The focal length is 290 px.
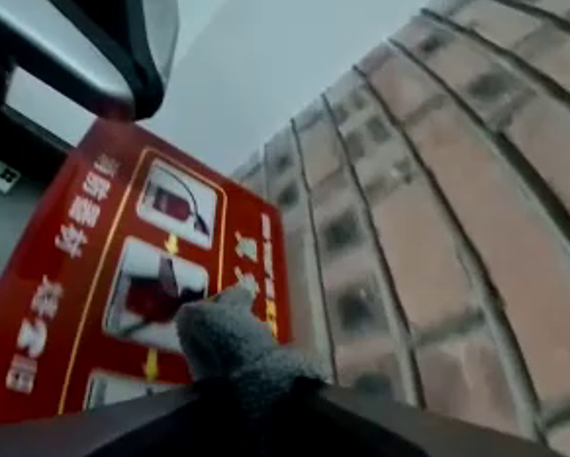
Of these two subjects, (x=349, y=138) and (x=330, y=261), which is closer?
(x=330, y=261)

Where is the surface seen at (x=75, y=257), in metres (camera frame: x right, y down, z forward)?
(-0.113, 0.015, 0.138)

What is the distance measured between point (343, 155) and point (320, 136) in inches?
2.68

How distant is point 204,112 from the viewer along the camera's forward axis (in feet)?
1.501

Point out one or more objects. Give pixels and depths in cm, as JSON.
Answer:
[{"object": "grey cloth", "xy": [234, 340], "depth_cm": 10.3}]

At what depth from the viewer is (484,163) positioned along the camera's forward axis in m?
0.189

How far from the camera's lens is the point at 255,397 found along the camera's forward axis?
8.7 centimetres

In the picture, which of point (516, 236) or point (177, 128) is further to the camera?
point (177, 128)

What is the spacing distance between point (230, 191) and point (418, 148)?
17.3 cm

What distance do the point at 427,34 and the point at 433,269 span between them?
0.286 meters

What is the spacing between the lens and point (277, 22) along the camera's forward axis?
14.68 inches

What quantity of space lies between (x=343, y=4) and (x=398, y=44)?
0.094 meters

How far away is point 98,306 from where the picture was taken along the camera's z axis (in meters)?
0.135

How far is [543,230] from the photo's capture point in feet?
0.469

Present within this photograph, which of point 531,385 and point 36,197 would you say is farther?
point 36,197

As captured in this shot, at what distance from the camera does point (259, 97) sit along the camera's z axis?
0.433m

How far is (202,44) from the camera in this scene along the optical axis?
1.336ft

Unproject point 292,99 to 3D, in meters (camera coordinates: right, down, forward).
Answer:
(0.013, -0.196, 0.429)
